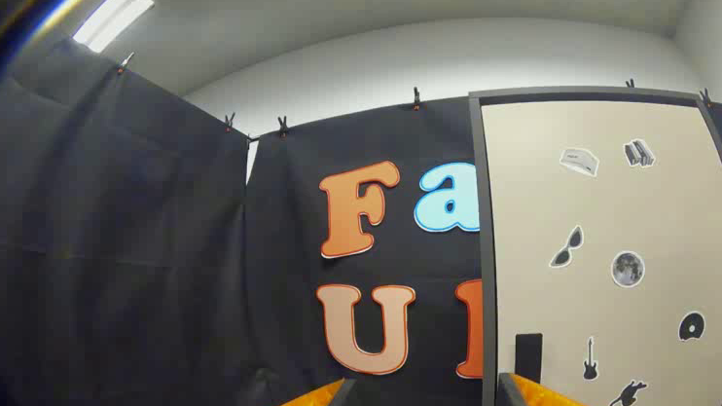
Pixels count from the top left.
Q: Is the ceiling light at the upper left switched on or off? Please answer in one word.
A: On
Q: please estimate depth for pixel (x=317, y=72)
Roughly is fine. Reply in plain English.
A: About 76 in from the camera.
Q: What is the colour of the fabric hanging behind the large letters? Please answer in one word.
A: Black
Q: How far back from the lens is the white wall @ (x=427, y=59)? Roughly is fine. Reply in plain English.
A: Roughly 64 in from the viewpoint.
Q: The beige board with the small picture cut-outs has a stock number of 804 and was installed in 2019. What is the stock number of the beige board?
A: Stock number 804
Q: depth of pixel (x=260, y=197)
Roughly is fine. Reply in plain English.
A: Depth: 43 in.
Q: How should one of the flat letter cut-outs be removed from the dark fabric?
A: It should be peeled away slowly from its edge so that it does not bend or tear.
